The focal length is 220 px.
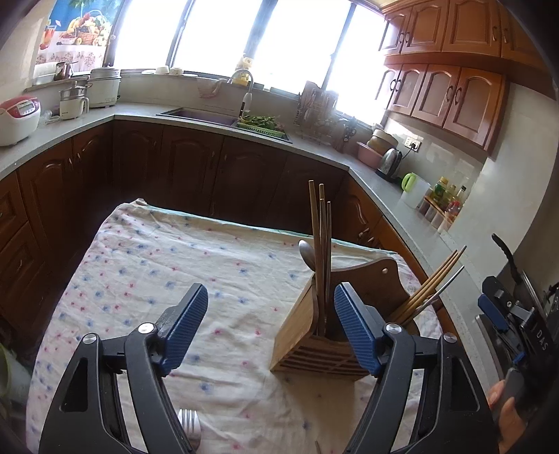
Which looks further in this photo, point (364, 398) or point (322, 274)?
point (364, 398)

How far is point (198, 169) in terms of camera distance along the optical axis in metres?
1.141

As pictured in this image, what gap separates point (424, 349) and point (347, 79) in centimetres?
200.5

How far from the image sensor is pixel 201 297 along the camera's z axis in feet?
0.339

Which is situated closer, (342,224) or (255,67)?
(342,224)

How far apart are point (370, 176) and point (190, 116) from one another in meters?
1.265

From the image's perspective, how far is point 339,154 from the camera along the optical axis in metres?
1.372

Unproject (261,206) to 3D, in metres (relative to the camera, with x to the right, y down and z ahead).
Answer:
(-0.043, -0.138, 1.303)

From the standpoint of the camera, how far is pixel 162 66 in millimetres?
1200

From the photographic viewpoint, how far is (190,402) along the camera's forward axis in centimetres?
17.9

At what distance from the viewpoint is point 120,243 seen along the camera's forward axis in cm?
32.8

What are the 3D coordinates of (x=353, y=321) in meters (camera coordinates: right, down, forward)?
(0.039, 0.042, 0.087)

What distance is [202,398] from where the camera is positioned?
18.8 cm

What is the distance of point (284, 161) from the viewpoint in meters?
1.133

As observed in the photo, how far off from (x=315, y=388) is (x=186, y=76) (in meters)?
1.831

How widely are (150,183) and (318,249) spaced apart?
1.274 metres

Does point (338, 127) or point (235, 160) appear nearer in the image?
point (235, 160)

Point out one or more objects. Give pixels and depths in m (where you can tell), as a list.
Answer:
- cloth-covered tabletop [168,265]: 0.332 m
- wooden holder [297,335]: 0.197 m
- fork [189,424]
- spoon [307,253]: 0.207 m
